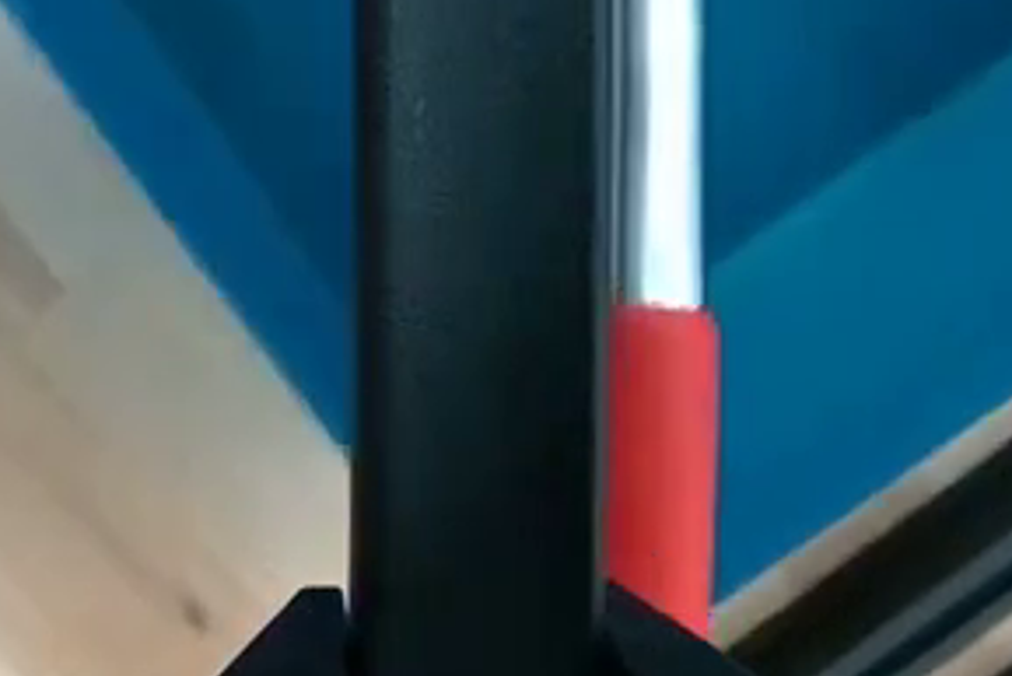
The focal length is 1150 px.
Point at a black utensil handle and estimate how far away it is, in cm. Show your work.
Pixel: (477, 250)
Edge pixels: (356, 457), (598, 459)
Size in pixels = sqrt((598 - 356)**2 + (459 - 457)**2) = 242 px
Actual size ~ 1.8 cm
Distance = focal length * actual size / size in pixels = 1150 * 1.8 / 242 = 8.6 cm
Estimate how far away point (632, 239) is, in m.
0.143
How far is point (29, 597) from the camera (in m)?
0.209
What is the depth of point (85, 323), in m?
0.194
